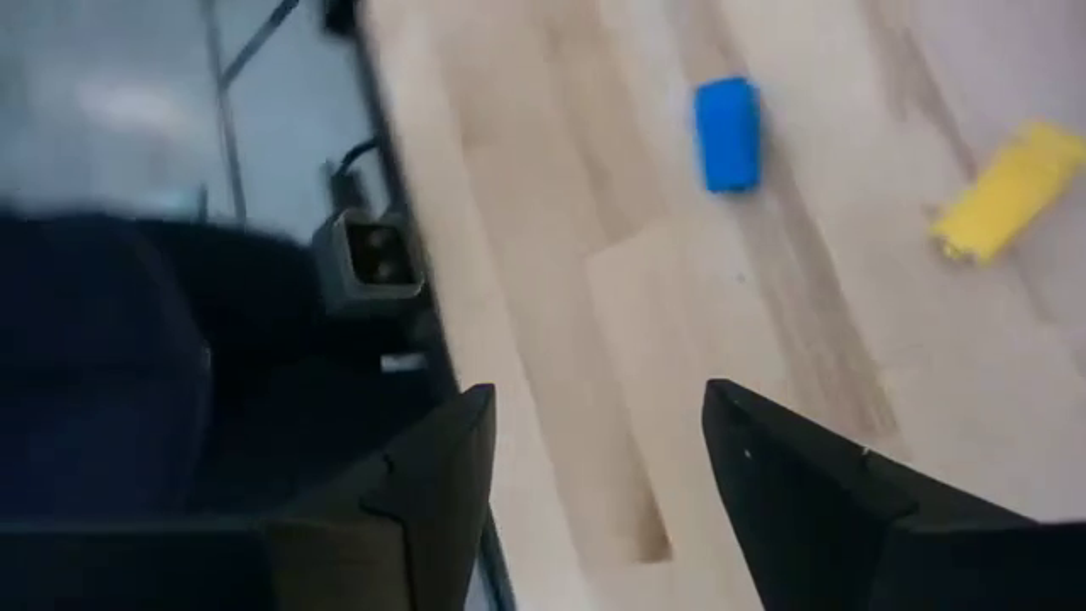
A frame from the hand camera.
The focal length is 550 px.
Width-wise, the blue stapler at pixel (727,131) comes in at 2.3 centimeters.
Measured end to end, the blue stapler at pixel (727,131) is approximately 3.9 centimeters.
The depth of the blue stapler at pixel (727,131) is 19.0 centimeters.
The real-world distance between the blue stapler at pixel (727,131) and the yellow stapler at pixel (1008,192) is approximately 8.2 centimeters.
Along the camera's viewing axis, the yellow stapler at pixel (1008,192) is 14.8 centimeters out.
